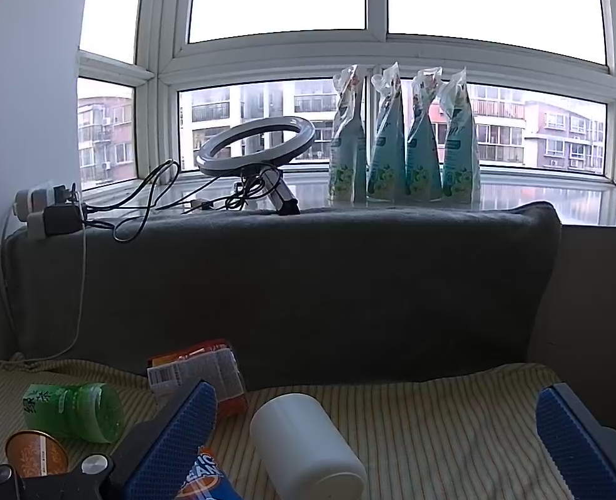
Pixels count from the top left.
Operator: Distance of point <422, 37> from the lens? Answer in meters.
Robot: 1.073 meters
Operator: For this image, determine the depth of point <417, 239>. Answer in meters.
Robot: 0.441 meters
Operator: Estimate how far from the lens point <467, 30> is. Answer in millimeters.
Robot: 1062 millimeters
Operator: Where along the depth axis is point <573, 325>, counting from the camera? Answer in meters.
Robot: 0.450 meters
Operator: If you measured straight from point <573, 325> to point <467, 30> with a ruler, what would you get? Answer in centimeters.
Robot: 105.8 centimeters
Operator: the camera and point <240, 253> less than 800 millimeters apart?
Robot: yes
